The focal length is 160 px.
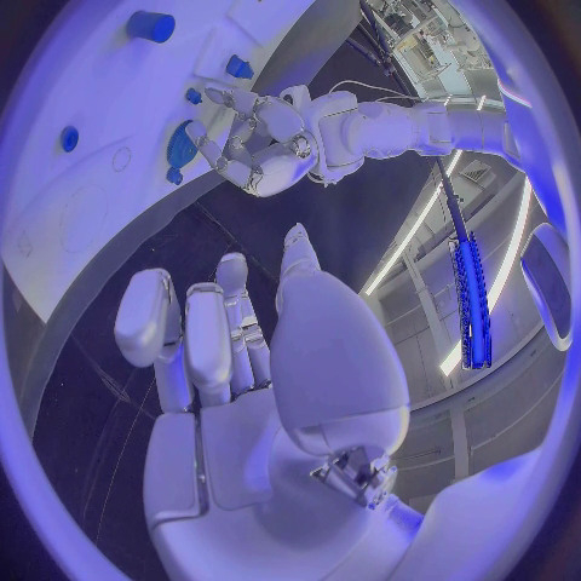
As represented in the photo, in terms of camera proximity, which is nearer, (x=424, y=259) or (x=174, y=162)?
(x=174, y=162)

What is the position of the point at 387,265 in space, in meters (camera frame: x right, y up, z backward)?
(1.648, 0.310, -2.311)

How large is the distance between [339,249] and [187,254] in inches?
38.88

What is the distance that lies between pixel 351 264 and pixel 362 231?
224 mm

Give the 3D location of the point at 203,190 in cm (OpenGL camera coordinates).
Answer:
(-21.1, 20.7, -36.5)

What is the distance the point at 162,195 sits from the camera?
0.697 feet

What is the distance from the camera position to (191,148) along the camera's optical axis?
0.592 feet

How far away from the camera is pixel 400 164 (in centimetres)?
91.2

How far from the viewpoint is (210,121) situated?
0.200m

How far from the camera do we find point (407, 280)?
2516 millimetres

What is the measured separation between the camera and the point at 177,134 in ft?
0.495

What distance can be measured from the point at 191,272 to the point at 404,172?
1.537 meters

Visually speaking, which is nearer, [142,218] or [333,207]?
[142,218]

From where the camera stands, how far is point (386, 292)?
2733 mm

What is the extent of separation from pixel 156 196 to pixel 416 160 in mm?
1637

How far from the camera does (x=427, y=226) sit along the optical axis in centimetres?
248.0

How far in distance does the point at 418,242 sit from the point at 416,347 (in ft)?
5.604

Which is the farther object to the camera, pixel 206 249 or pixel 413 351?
pixel 413 351

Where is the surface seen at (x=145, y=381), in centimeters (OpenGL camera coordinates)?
(-59.3, -31.4, -50.2)

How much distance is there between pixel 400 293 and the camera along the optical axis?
2574 millimetres

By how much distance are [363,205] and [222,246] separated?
0.969 meters

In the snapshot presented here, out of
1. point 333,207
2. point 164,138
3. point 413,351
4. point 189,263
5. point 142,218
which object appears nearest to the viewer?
point 164,138

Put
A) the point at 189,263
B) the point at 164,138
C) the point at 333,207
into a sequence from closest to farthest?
1. the point at 164,138
2. the point at 189,263
3. the point at 333,207
